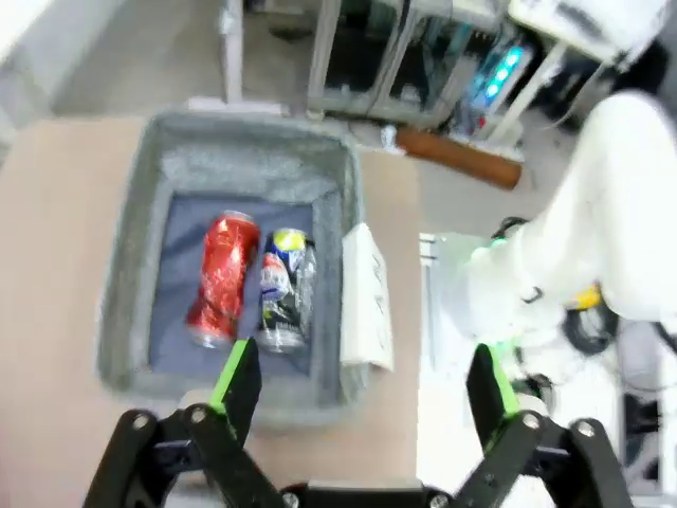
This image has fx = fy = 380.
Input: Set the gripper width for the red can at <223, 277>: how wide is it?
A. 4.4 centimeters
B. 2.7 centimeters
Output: A. 4.4 centimeters
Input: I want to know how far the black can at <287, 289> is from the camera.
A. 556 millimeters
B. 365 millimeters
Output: B. 365 millimeters
